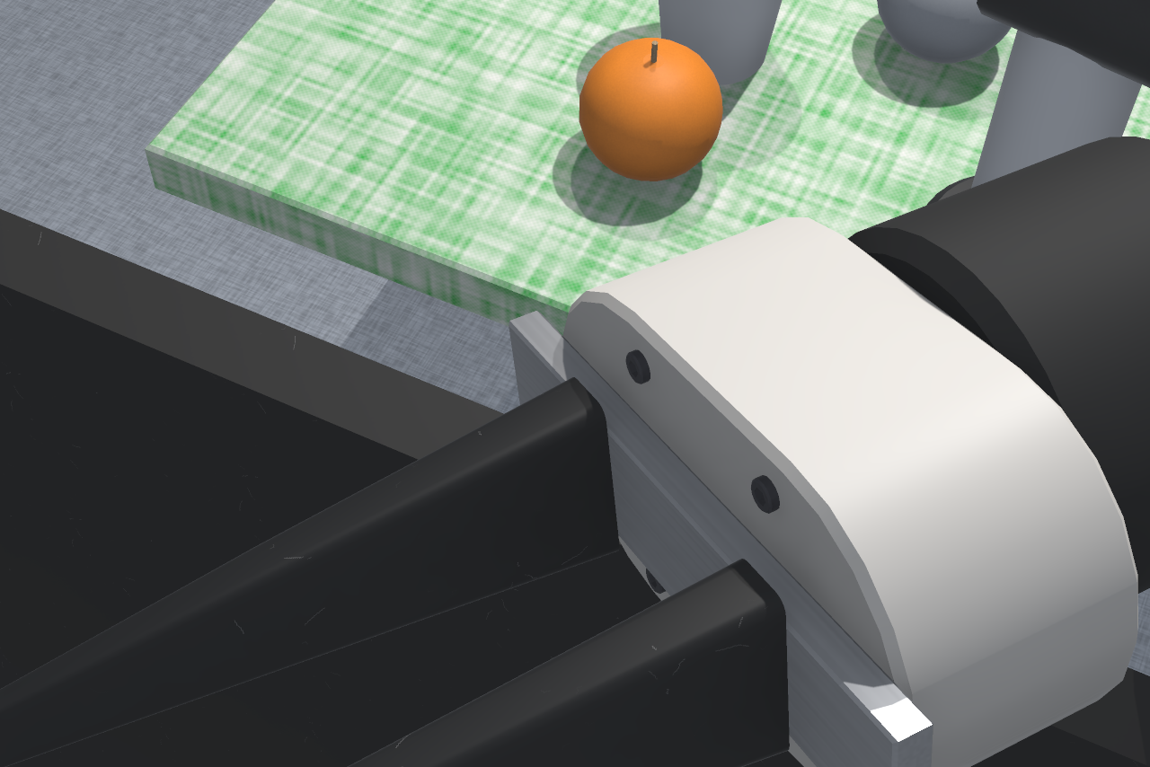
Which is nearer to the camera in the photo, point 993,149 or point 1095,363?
point 1095,363

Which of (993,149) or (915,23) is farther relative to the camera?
(915,23)

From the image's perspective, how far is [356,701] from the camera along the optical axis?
0.523 meters

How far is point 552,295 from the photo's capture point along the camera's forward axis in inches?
28.30

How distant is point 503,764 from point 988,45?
0.632 m

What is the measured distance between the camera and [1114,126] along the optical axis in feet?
2.016

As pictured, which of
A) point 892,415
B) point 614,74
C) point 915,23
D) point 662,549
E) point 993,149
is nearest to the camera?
point 892,415

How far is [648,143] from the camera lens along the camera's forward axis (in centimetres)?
71.8

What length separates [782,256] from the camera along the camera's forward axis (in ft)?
0.837

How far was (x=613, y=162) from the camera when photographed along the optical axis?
733 mm

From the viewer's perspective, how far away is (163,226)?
1.935 meters

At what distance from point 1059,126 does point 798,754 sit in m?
0.416

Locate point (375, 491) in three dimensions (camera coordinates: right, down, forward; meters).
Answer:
(-0.029, 0.016, 0.247)

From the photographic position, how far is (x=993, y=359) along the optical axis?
0.230 metres

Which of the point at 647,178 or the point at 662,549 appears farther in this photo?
the point at 647,178

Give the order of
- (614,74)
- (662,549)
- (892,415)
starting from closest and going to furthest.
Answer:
(892,415), (662,549), (614,74)

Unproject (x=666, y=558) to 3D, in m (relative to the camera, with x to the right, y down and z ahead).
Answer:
(0.013, 0.026, 0.250)

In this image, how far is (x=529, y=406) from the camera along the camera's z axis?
0.837 feet

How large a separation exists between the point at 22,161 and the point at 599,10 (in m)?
1.344

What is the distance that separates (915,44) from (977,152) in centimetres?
5.7

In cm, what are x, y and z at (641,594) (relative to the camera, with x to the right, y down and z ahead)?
(1.5, 4.8, 38.8)

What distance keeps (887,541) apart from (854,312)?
4.3cm

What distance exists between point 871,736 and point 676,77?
538 mm
